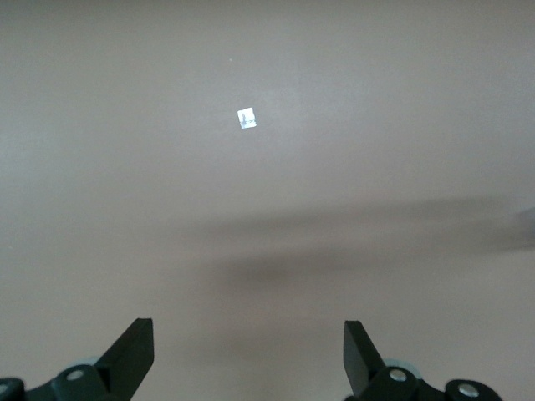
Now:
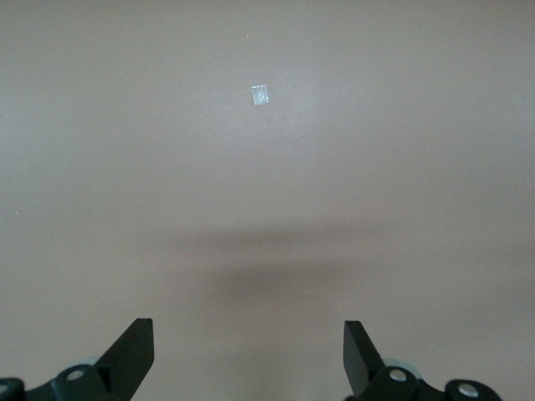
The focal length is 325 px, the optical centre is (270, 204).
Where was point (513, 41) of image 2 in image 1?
[504, 50]
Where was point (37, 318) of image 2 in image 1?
[38, 348]
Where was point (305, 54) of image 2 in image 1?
[290, 75]
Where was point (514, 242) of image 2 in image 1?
[514, 254]
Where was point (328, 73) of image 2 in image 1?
[314, 93]
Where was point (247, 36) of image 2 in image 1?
[230, 59]
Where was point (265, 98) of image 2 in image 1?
[252, 122]
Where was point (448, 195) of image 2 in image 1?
[444, 210]
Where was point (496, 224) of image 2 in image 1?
[495, 236]
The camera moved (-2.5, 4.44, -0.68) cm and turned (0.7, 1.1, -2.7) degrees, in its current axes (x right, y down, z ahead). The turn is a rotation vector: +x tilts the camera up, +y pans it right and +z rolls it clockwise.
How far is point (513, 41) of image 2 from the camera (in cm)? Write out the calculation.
In image 1: (504, 50)
Lens distortion: small
With the camera's turn undone = (504, 50) rotated by (-0.7, -1.1, 2.7) degrees = (500, 68)
Shift in y = 68 - 41 = 27 px
Pixels from centre = 68 - 204 = -136 px
Depth = (focal length * move down - pixels from centre * move ahead) / shift = (325 * 4.44 - (-136) * (-0.68)) / 27 = (1443 - 92.48) / 27 = 1350.52 / 27 = 50.0 cm
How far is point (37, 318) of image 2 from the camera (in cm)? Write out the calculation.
In image 1: (38, 348)
Lens distortion: small
With the camera's turn undone = (38, 348) rotated by (-0.7, -1.1, 2.7) degrees = (20, 343)
Shift in y = 343 - 318 = 25 px
Pixels from centre = 343 - 204 = 139 px
Depth = (focal length * move down - pixels from centre * move ahead) / shift = (325 * 4.44 - 139 * (-0.68)) / 25 = (1443 - (-94.52)) / 25 = 1537.52 / 25 = 61.5 cm
